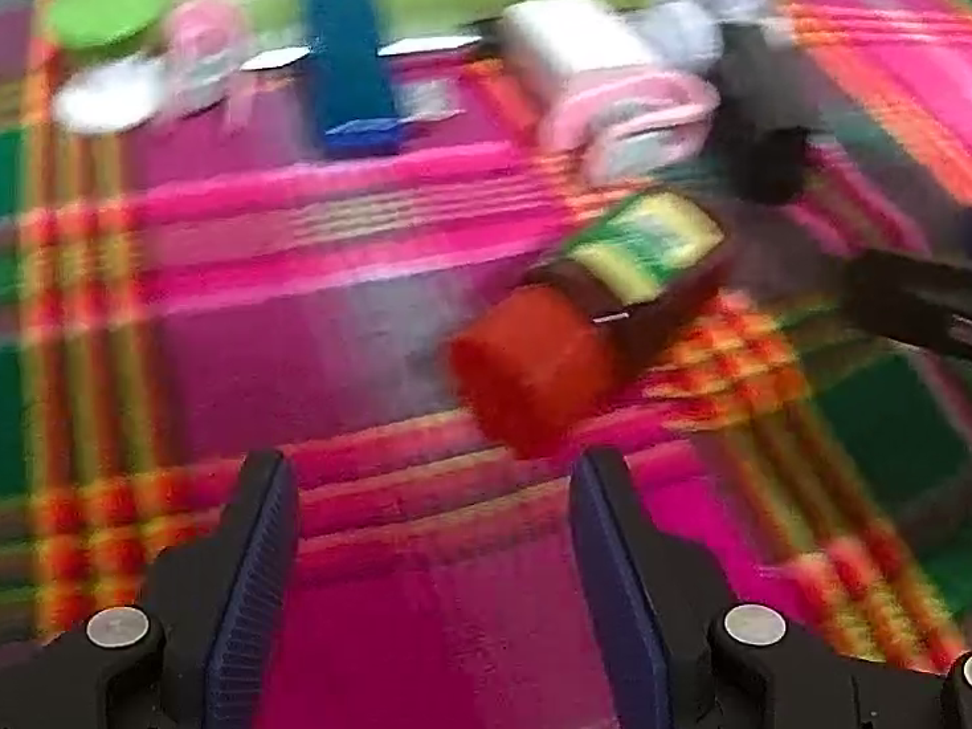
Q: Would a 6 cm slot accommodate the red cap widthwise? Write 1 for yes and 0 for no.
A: 1
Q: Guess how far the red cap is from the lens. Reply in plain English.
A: 13.4 cm.
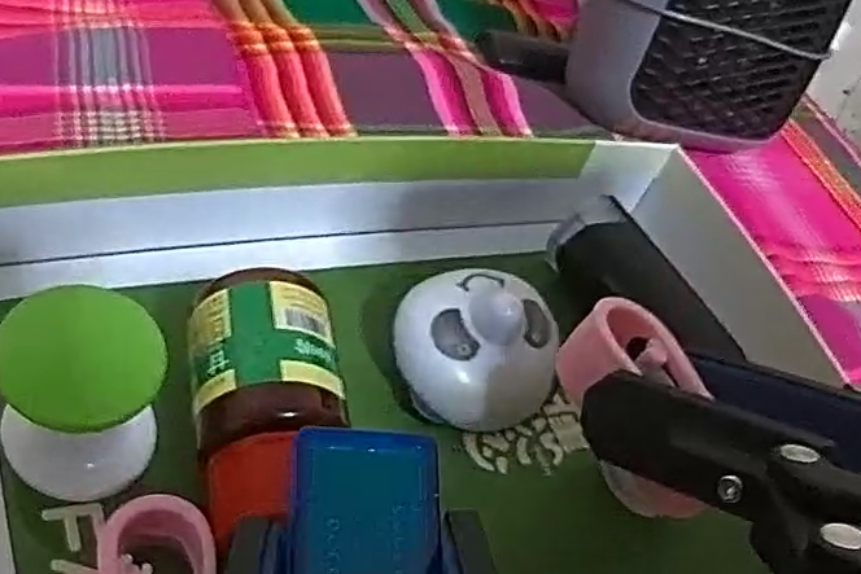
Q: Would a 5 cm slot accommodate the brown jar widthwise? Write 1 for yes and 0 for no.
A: 1
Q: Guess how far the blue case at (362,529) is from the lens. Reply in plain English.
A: 10.9 cm.
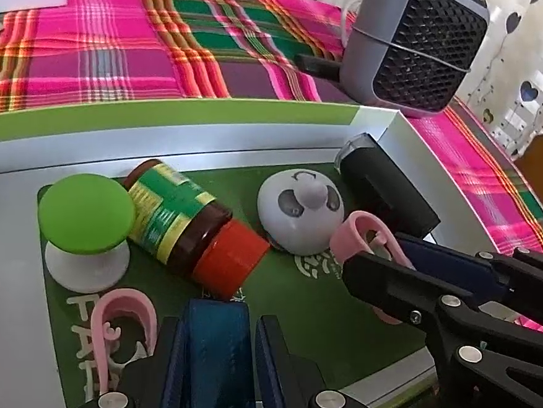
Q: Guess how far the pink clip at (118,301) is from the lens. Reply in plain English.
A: 12.1 cm.
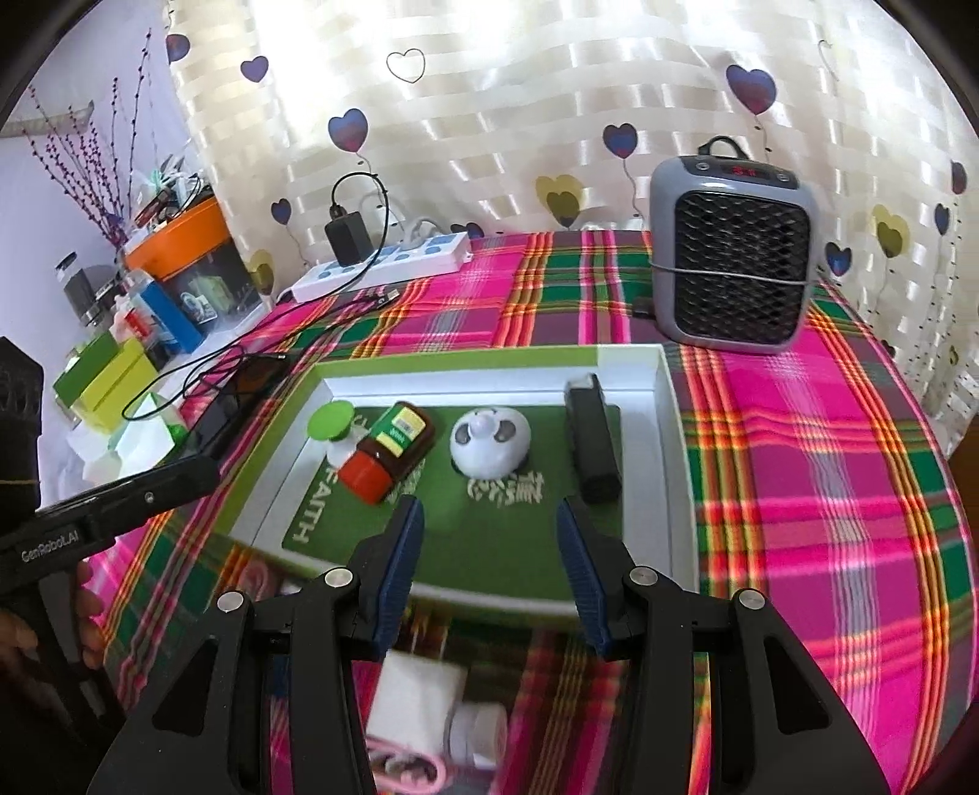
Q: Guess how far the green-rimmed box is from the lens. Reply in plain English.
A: 21.7 cm.
